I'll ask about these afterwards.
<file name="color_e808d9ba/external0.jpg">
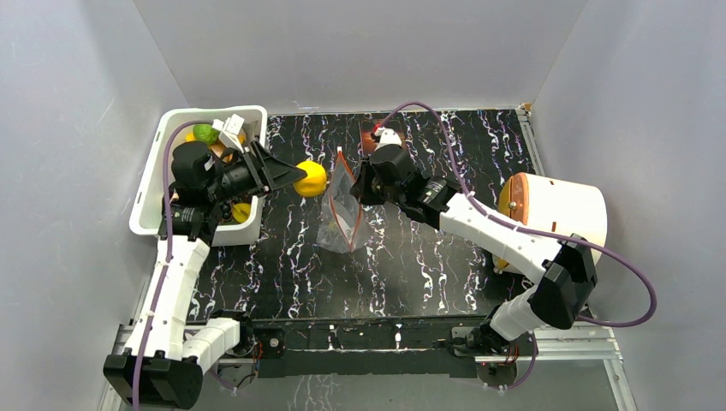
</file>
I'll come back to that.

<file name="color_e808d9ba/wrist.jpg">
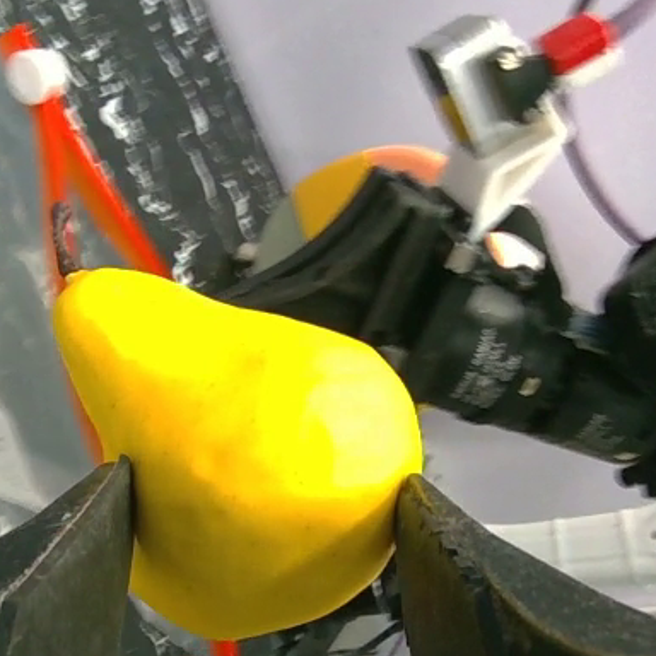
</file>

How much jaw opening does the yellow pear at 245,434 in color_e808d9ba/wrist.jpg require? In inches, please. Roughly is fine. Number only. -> 2
